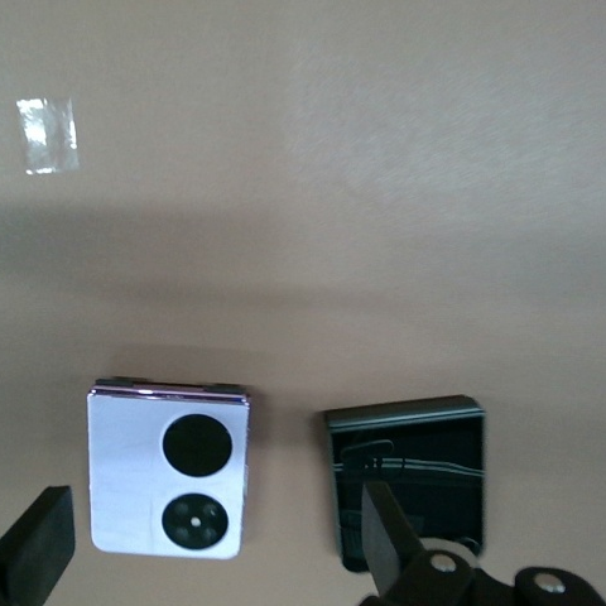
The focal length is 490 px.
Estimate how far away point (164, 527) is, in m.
0.234
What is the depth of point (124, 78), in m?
0.203
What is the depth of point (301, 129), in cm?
20.7
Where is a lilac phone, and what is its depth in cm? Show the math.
Location: (171, 469)
Opposite edges: (89, 467), (246, 472)
Size in pixels = √((246 − 89)² + (472 − 467)²) = 157 px
Physical size ≈ 7.4 cm
Distance = focal length × physical size ÷ size in pixels = 490 × 7.4 ÷ 157 = 23.1 cm
